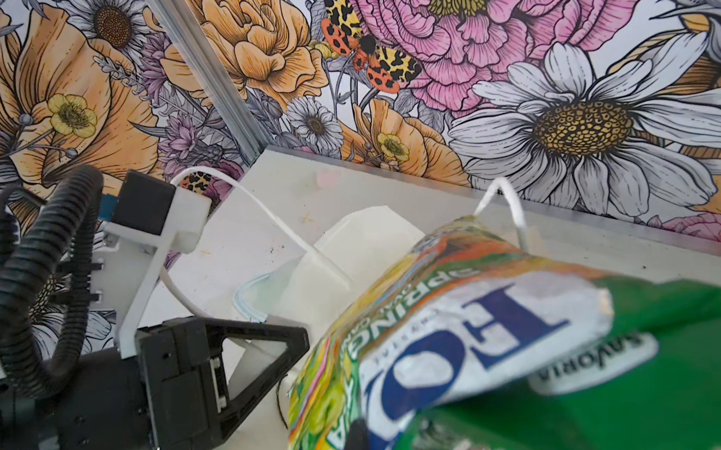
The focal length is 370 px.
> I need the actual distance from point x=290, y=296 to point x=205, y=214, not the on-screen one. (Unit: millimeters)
83 millimeters.
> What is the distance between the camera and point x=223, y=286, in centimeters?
61.1 centimeters.
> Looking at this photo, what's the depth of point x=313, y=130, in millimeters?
699 millimeters.
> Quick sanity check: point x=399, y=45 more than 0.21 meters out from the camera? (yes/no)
Yes.
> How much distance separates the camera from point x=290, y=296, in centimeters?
26.7 centimeters.
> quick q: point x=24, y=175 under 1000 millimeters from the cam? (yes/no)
Yes.
